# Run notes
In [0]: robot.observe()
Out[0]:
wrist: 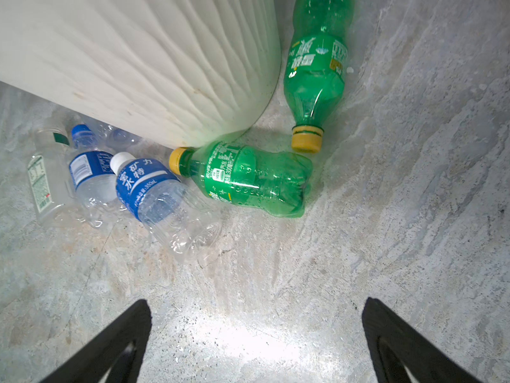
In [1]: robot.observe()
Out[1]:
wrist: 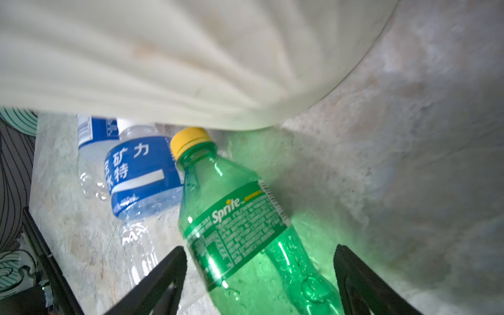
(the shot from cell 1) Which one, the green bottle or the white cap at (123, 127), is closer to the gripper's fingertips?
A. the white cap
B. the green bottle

B

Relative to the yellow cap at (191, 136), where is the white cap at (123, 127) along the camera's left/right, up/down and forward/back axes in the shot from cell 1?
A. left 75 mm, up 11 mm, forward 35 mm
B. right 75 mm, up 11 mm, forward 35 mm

A

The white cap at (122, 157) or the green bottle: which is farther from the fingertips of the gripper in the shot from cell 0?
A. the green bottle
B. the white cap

B

